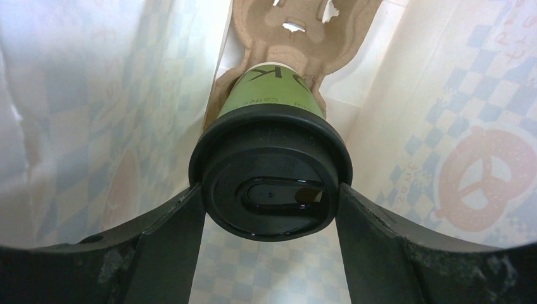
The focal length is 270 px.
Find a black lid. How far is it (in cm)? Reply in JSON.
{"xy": [271, 167], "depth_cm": 13.5}
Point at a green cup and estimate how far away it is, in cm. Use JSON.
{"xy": [271, 83], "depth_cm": 16.7}
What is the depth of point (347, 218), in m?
0.125
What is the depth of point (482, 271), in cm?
4.6
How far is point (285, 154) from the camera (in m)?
0.129
